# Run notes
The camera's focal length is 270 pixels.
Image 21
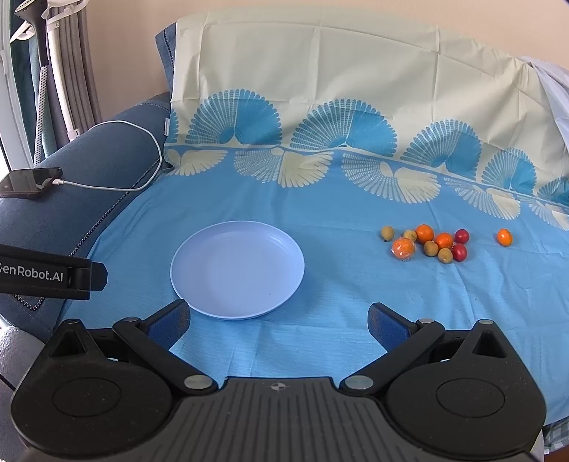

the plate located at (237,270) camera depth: 15.6 inches
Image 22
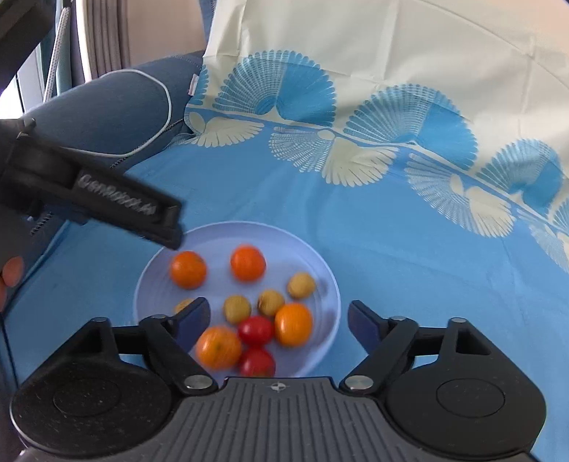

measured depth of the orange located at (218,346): 7.4 inches
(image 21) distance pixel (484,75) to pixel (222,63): 27.9 inches
